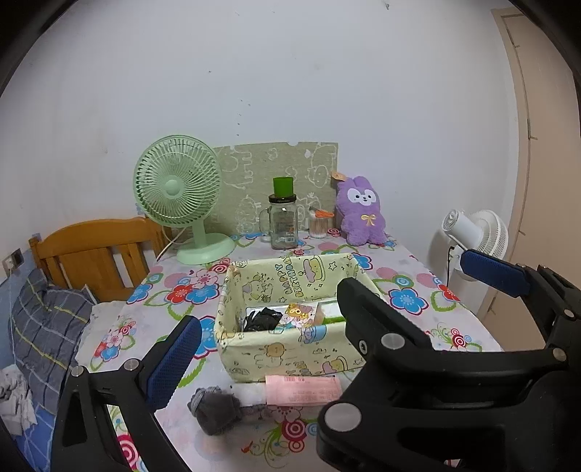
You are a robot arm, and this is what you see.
Along the camera's viewing axis, the spot at [456, 101] is 55.3 cm out.
When the spot at [302, 179] and the spot at [165, 166] are compared by camera distance, the farther is the spot at [302, 179].
The camera is separated from the spot at [140, 369] by 6.3 cm.
The Euclidean distance from the spot at [289, 151] to the spot at [298, 359] measures 57.7 cm.
Between the spot at [298, 359] and the spot at [289, 151], the greater distance from the camera belongs to the spot at [289, 151].
Seen from the camera, the spot at [125, 137] lies at a depth of 50.6 cm.
